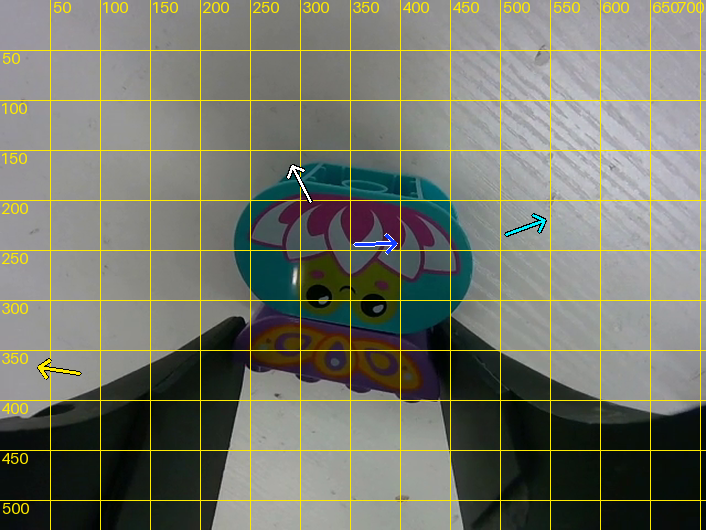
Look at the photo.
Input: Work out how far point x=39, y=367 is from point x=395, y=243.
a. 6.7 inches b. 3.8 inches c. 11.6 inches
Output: a
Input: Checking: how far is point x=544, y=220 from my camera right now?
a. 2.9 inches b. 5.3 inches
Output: b
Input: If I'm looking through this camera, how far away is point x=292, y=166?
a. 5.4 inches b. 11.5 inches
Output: a
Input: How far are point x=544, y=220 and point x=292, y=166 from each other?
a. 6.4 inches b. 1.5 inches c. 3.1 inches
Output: c
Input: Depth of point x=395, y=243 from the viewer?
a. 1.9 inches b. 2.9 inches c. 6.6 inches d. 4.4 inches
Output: d
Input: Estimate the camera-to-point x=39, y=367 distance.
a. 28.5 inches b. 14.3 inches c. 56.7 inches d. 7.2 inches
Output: d
